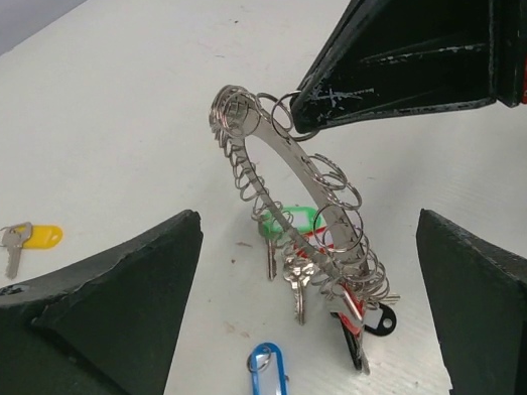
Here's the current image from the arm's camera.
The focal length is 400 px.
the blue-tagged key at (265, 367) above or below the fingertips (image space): below
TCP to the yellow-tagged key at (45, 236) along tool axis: 9.3 cm
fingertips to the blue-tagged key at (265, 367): 17.3 cm
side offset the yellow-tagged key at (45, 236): 23.7 cm left
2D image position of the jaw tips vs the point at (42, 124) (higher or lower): lower
